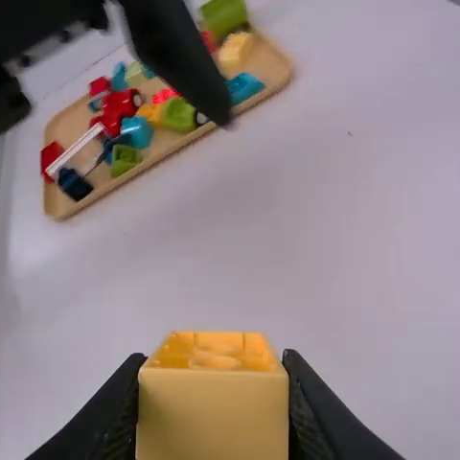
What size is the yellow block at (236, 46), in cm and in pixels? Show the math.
Real size ≈ 5.5 cm
Opposite edges: (224, 66), (247, 32)
Size in pixels = sqrt((247 - 224)^2 + (66 - 32)^2) = 41 px
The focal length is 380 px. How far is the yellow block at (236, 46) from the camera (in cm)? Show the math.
Depth = focal length * real size / size in pixels = 380 * 5.5 / 41 = 51.0 cm
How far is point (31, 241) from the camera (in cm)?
51.1
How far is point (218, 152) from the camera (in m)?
0.444
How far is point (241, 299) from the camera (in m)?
0.328
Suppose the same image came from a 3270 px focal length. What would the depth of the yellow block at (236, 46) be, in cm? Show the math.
Depth = focal length * real size / size in pixels = 3270 * 5.5 / 41 = 438.7 cm
